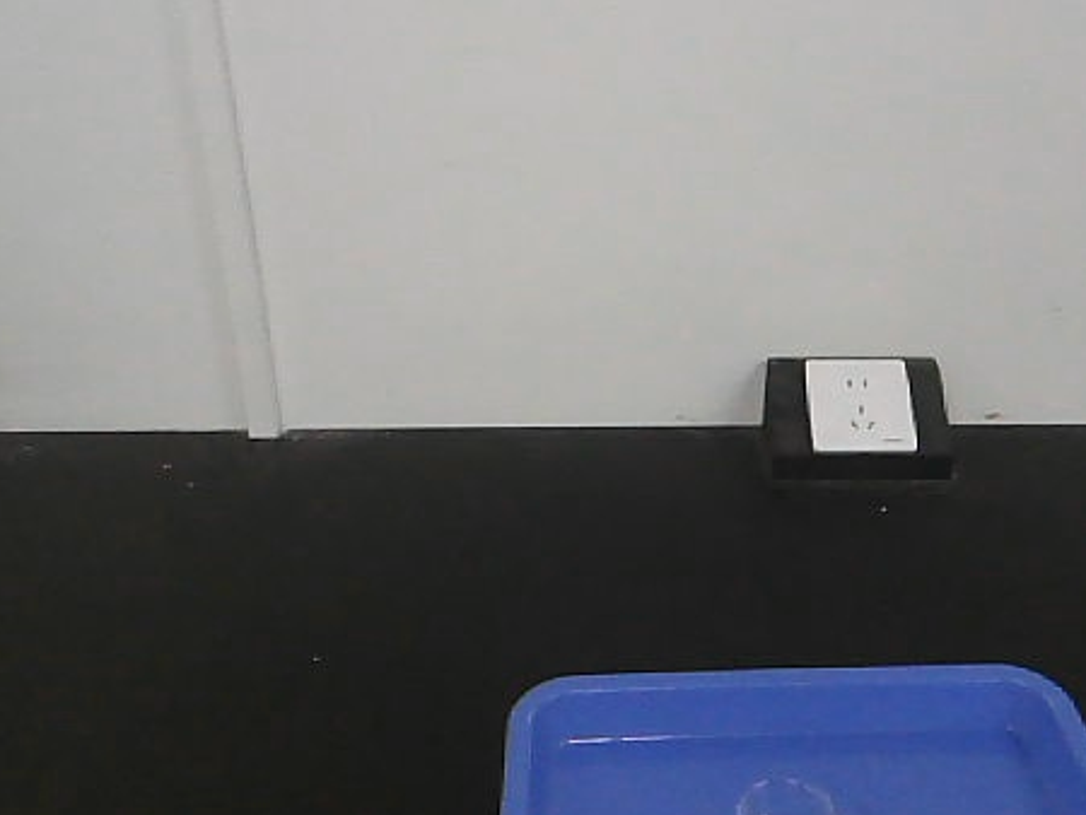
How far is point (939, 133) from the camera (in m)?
0.944
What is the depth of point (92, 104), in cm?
93.3
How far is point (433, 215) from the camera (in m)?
0.964
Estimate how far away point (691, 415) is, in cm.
105.0
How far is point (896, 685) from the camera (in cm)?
72.0
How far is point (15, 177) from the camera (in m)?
0.951
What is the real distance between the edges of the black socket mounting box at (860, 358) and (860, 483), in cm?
11.0
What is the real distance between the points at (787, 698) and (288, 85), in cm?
59.1
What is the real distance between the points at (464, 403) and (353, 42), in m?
0.320
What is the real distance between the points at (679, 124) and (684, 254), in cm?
11.1
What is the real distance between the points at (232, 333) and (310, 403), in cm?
8.8
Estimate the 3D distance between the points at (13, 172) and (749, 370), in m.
0.621
